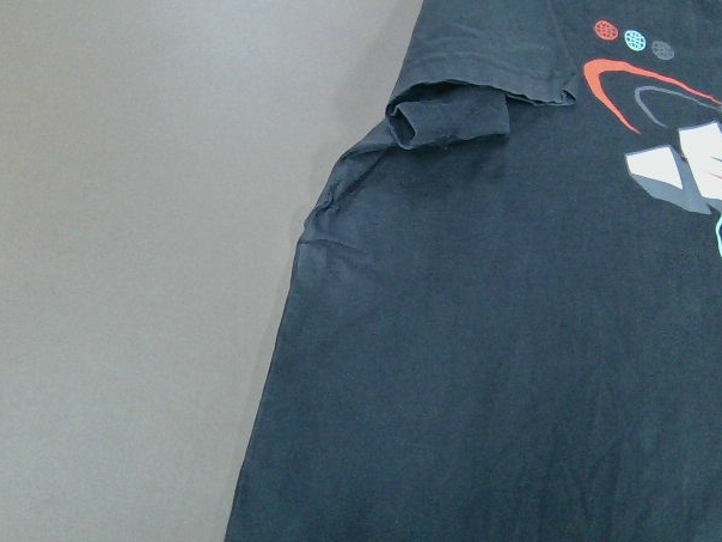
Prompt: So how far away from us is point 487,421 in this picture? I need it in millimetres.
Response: 289 mm.

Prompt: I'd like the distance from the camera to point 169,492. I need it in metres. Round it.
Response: 0.25 m.

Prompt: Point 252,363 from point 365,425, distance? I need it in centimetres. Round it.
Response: 6 cm.

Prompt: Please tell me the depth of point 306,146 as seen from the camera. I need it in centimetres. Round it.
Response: 32 cm.

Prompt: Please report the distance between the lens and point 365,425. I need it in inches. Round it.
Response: 11 in.

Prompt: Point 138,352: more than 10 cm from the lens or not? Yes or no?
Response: Yes.

